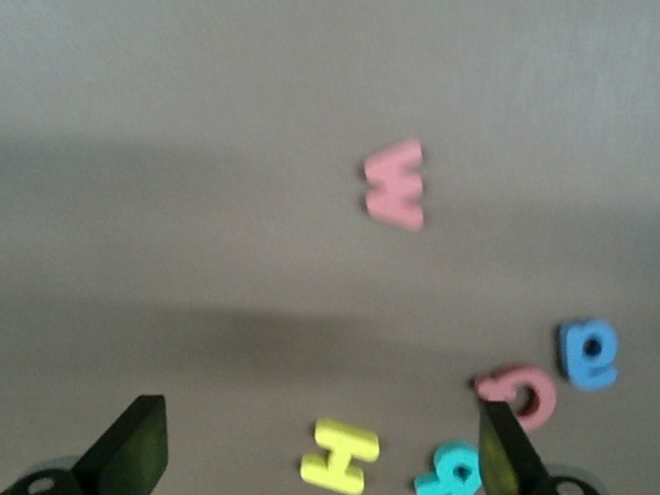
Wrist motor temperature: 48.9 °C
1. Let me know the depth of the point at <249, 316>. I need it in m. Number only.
0.246
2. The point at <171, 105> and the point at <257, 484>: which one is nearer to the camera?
point at <171, 105>
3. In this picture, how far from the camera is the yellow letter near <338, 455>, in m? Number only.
0.255
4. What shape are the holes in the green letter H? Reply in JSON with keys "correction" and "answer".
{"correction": "The letter H is yellow, not green, and it has no enclosed holes.", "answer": null}
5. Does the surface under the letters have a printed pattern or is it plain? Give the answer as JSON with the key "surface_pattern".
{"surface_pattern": "plain"}
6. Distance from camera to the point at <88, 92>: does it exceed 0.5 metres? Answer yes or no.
No.
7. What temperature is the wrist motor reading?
The wrist motor reads 48.9 °C.
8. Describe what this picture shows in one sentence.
Several colourful toy letters lie scattered on a plain grey surface, with two dark gripper fingers at the bottom of the view.
